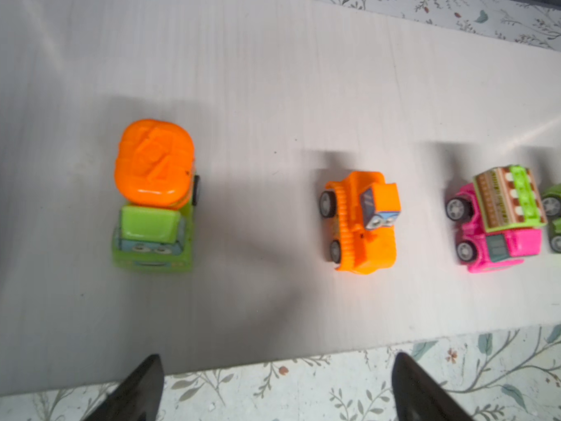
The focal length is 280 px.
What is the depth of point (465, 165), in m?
0.178
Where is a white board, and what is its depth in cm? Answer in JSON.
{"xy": [305, 90], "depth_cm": 16.1}
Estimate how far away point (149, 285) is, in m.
0.117
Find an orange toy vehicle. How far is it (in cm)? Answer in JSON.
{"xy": [360, 202], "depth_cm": 12.5}
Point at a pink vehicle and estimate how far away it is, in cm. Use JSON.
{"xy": [494, 207], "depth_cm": 14.0}
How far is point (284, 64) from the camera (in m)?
0.162
